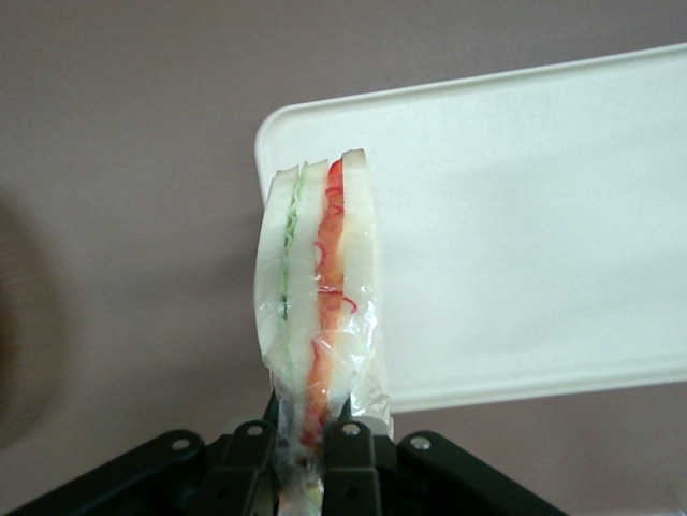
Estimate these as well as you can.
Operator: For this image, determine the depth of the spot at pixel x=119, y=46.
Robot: 331 mm
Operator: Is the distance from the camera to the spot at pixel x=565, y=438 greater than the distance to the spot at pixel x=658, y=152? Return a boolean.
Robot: true
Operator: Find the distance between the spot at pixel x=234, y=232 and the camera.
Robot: 354 mm
